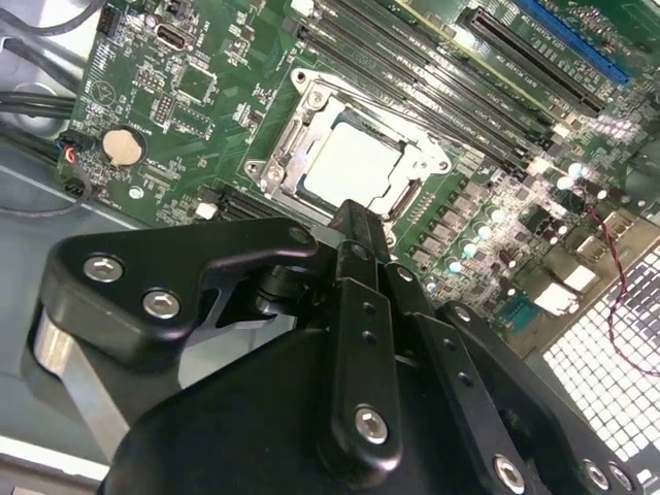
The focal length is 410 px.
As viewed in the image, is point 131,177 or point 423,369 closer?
point 423,369

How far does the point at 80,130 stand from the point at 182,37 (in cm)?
8.1

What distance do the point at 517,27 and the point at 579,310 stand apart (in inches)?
6.64

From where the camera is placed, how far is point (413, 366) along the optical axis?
0.301 feet

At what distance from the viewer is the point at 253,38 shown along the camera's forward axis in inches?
8.03

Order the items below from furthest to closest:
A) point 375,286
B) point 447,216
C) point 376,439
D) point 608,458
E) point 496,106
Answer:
point 447,216
point 496,106
point 375,286
point 608,458
point 376,439

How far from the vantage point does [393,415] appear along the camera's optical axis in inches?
2.63

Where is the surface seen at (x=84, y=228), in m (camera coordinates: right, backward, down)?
(-0.133, -0.220, -0.009)

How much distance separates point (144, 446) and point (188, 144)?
0.658ft

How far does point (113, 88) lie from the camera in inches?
8.36

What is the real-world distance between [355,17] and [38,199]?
0.626ft

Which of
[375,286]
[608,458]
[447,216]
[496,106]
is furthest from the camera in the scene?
[447,216]

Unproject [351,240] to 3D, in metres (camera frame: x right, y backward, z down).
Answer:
(0.007, -0.126, -0.001)

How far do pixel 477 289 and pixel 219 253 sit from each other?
0.231 m

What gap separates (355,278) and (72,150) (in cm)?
18.1

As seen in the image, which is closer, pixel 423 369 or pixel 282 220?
pixel 423 369

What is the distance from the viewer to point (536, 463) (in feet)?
0.281

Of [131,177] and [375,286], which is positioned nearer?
[375,286]

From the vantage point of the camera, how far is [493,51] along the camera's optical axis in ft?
0.688

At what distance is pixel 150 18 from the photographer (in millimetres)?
188

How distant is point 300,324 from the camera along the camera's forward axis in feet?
0.373

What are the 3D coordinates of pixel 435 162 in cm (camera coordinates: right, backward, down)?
(6.2, -23.6, -4.8)

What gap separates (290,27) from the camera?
187mm
